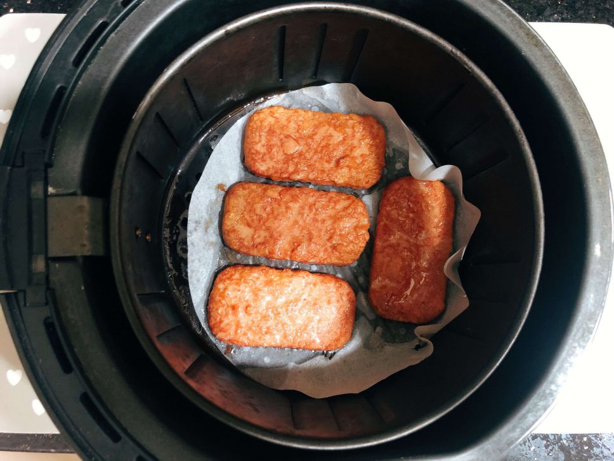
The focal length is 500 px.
Tell me the distance between the camera and the crinkled white parchment paper at column 370, row 329. (in m) Round it. Leave out the unit.
0.32
Distance to the spot at column 462, row 242 exceeds distance to the spot at column 122, row 33 by how much, in m? Round it. Leave out the unit.
0.06
what is distance of the rectangular hash brown patty at column 281, row 308 to the camera
(in m) Round it. Leave out the unit.
0.31
Could you work out the distance between the rectangular hash brown patty at column 281, row 308 and the crinkled white parchment paper at column 370, row 329, in m? Round it. Leave out the unit.
0.06
How far is the spot at column 218, row 16 from me, looking through this camera, in m? Round it. Leave out the unit.
0.27
What distance is there between the spot at column 262, row 159 and the spot at column 462, row 242, in m? Round it. Leave out the unit.
0.14
Work out how far the spot at column 262, row 159 is from the camera's viewpoint. (in m) Round it. Leave out the unit.
0.32
